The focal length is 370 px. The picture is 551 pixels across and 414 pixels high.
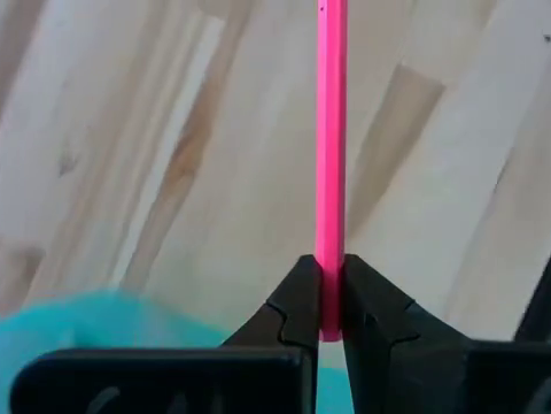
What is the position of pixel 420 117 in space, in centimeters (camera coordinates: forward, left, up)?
(20.5, -8.2, 5.0)

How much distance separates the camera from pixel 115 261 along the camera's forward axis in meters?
0.209

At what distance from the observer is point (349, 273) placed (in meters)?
0.090

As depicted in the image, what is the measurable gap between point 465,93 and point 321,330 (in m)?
0.177

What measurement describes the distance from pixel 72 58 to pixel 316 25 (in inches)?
5.10

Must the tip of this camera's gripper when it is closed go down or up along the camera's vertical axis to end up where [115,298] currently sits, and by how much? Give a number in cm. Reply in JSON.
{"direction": "down", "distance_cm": 3.1}

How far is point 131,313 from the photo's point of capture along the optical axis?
21.0 centimetres

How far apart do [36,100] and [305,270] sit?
18.6cm

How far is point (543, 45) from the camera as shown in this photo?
0.203 m

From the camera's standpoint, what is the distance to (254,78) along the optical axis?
202mm

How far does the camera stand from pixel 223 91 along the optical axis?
20.2 cm

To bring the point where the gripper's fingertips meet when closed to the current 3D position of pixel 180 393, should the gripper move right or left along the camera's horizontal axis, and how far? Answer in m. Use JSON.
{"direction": "left", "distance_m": 0.026}

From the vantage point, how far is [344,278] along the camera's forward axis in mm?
88

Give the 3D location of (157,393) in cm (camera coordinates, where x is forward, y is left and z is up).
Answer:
(3.6, 1.1, -1.8)

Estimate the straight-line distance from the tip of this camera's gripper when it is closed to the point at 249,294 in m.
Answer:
0.112

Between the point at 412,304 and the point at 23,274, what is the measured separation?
21.4 cm

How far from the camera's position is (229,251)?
0.687ft

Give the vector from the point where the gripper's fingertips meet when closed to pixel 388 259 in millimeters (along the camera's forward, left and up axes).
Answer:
(103, -49, -10)

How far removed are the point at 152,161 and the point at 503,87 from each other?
0.202 m

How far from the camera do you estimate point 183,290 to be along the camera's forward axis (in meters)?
0.211

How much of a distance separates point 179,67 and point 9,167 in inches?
4.10

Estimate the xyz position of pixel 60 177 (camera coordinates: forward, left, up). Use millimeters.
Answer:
(205, 115, 16)
